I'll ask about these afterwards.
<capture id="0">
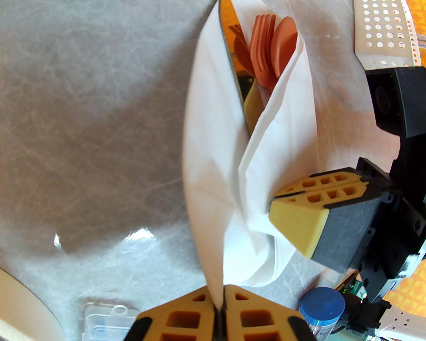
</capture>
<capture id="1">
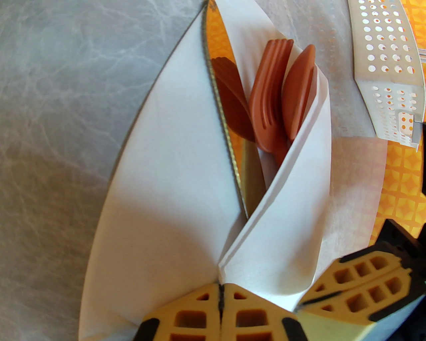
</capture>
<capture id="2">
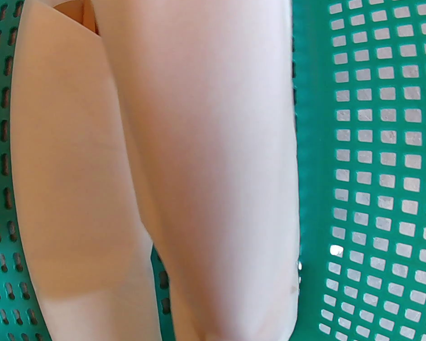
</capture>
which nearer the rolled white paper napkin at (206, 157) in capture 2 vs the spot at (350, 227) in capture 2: the rolled white paper napkin at (206, 157) in capture 2
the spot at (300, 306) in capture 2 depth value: 0.177 metres
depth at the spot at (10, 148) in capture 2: 0.112 metres
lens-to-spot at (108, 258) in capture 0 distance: 0.106 metres
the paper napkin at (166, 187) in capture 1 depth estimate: 0.068 metres
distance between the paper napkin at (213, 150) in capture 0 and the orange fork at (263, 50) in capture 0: 0.066 metres
